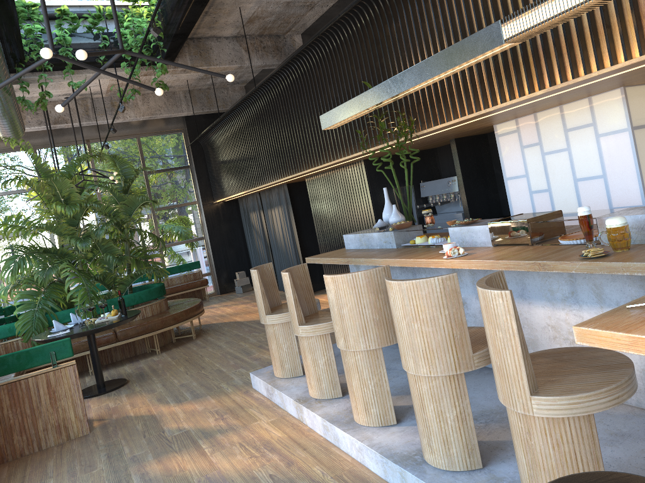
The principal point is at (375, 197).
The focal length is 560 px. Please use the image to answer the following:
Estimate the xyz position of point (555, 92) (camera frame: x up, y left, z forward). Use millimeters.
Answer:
(753, -1286, 4013)

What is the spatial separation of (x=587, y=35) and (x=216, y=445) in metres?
3.84

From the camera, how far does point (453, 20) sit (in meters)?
4.70

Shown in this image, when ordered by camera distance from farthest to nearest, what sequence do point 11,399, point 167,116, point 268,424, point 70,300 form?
point 167,116 > point 70,300 > point 11,399 > point 268,424

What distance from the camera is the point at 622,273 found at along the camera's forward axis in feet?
8.22

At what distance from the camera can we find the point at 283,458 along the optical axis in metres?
3.61

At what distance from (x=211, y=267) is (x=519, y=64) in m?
9.91

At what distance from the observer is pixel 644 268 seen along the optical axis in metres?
2.41

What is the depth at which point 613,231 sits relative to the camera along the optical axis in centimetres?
274

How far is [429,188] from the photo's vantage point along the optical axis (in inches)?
295

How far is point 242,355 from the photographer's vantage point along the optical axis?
6547 millimetres

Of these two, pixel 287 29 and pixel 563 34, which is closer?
pixel 563 34

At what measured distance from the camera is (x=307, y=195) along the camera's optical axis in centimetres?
1027

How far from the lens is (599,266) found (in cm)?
261

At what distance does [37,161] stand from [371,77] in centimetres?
525

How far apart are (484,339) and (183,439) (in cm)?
270

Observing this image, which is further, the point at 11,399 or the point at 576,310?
the point at 11,399

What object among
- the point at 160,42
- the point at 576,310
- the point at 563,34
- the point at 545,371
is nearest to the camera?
the point at 545,371

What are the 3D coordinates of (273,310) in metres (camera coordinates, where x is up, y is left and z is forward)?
(-1.01, 0.92, 4.99)

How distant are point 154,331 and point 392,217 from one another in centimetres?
420

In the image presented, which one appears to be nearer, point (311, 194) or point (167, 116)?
point (311, 194)

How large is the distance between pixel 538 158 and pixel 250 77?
25.6 feet

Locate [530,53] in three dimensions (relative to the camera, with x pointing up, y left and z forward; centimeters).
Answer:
(105, -113, 411)
